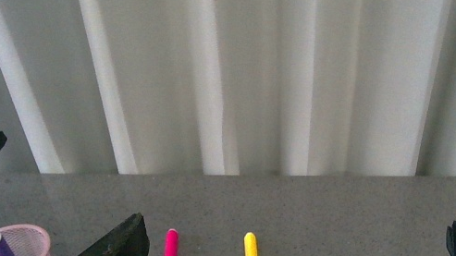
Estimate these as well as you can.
If the robot shifts sideways to the camera's right, does it go toward or away from the pink cup near 30,241? away from
From the camera's perspective, should a hand pushing the pink cup near 30,241 sideways toward the gripper start on its left or right side? left
